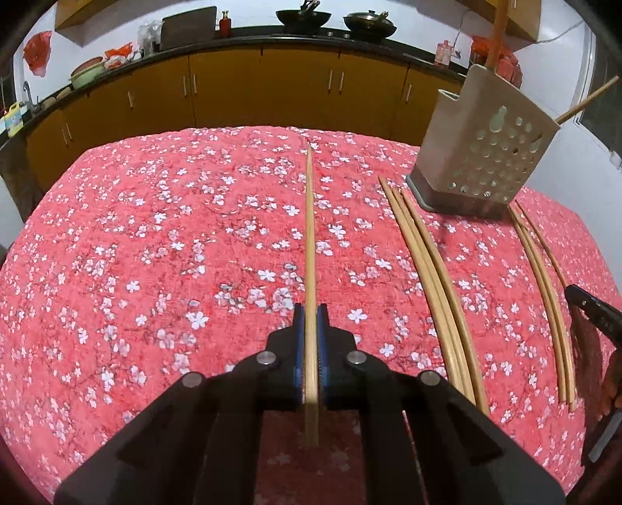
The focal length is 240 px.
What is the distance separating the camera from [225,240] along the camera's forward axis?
15.8 centimetres

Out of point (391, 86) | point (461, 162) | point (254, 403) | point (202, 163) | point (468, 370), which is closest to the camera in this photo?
point (254, 403)

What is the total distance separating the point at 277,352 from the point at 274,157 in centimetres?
20.2

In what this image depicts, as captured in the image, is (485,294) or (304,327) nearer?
(304,327)

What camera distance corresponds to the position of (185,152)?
0.754ft

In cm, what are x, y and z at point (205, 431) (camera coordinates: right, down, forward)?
(-3.2, 5.4, 5.3)

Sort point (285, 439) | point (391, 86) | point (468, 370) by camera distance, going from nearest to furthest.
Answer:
1. point (285, 439)
2. point (468, 370)
3. point (391, 86)

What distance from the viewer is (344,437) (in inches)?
3.54

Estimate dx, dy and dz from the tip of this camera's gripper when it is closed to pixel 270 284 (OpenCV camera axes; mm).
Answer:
(-23, -16, 10)

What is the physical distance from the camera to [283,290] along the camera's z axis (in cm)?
13.9

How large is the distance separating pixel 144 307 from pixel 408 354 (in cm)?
16.0

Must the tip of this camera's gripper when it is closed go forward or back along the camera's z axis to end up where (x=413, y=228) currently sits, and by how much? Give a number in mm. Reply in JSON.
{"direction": "forward", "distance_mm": 51}

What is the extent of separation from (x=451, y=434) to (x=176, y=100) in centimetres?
147.8

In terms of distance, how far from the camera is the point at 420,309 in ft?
0.46

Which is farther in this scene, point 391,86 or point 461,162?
point 391,86

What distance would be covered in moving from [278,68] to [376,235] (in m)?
1.18

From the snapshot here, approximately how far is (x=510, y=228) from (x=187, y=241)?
332mm

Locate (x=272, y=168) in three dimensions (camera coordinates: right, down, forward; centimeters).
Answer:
(-3.6, -8.1, 21.6)

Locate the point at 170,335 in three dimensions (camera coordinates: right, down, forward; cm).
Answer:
(-7.8, 4.6, 11.2)

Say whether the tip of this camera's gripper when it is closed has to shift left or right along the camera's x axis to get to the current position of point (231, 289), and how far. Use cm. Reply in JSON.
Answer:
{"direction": "left", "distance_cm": 4.6}

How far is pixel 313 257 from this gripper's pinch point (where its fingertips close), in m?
0.04

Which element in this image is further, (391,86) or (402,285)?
(391,86)

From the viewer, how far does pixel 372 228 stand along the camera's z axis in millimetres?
179

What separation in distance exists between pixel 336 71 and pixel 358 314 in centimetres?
124.9

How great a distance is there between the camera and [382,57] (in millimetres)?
867

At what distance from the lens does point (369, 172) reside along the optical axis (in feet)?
0.76

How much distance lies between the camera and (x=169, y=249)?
14.8 centimetres
